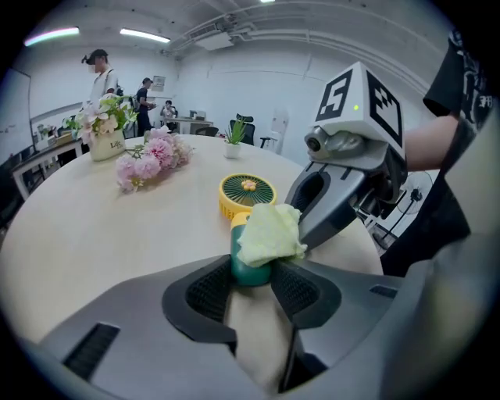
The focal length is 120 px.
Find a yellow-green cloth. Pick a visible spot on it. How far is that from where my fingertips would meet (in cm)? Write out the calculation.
Where the fingertips would meet: at (257, 253), depth ≈ 11.0 cm
Yellow-green cloth: at (269, 237), depth ≈ 8.5 cm
Forward = object depth - fingertip depth = 8.5 - 11.0 = -2.5 cm
Right of the fingertips ≈ 0.7 cm
Down from the fingertips ≈ -2.5 cm
Straight-line distance = sqrt(forward^2 + right^2 + down^2) = sqrt((-2.5)^2 + 0.7^2 + (-2.5)^2) = 3.6 cm
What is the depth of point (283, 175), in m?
0.36
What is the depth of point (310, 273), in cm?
6.1
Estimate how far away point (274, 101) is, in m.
2.10
